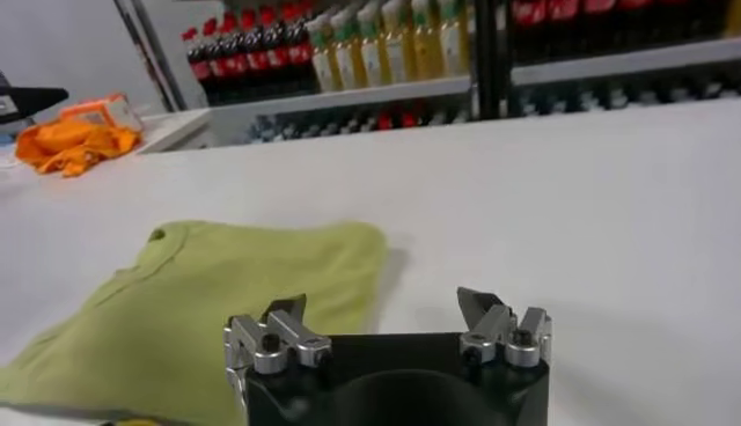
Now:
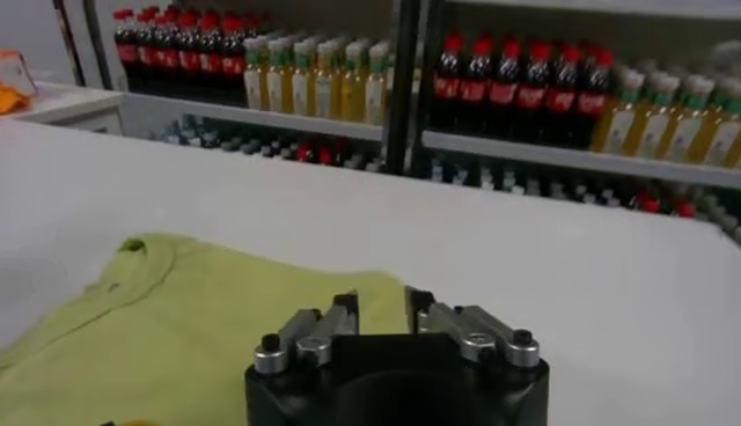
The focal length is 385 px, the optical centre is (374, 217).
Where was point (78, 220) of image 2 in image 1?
[237, 230]
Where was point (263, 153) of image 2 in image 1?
[342, 134]
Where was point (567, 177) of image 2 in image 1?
[689, 78]
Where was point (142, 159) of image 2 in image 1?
[263, 162]
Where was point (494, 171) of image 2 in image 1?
[599, 93]
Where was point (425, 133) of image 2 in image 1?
[514, 71]
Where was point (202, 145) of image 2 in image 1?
[283, 140]
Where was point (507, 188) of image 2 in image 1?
[619, 107]
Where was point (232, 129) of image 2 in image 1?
[306, 118]
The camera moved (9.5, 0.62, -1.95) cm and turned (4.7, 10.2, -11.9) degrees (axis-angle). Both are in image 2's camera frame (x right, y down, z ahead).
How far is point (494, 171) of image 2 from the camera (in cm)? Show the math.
Match in image 1: (599, 93)
Lens distortion: small
Corrected for the turn = (599, 93) rotated by (-4.7, -10.2, 11.9) degrees = (527, 173)
Disparity in x = 527 - 494 = 33 px
Pixels from centre = 527 - 374 = 153 px
Depth = (focal length · move right - pixels from centre · move ahead) / disparity = (385 · 9.5 - 153 · (-1.95)) / 33 = (3657.5 - (-298.35)) / 33 = 3955.85 / 33 = 119.9 cm
